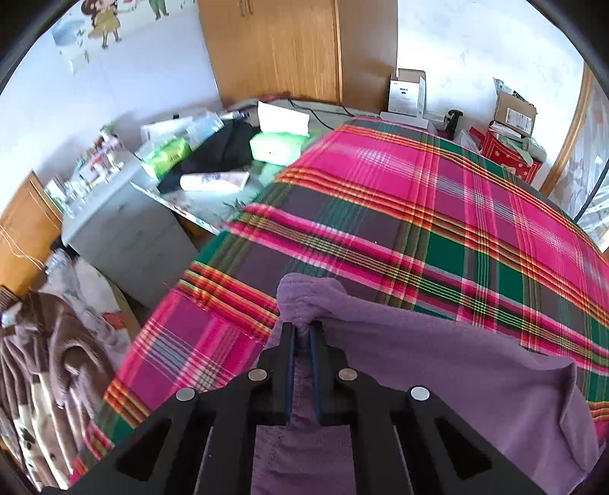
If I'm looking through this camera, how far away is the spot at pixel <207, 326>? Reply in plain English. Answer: It's roughly 0.166 meters from the lens.
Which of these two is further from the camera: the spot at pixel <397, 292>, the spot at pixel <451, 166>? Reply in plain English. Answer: Probably the spot at pixel <451, 166>.
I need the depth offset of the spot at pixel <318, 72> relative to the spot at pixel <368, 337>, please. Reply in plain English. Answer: 0.519 meters more distance.
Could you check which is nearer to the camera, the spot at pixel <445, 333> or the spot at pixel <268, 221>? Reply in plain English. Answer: Pretty sure it's the spot at pixel <445, 333>.
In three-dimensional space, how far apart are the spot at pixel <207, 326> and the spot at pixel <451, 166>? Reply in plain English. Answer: About 0.334 meters apart.
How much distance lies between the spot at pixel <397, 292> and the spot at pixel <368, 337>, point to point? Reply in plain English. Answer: ~0.058 meters
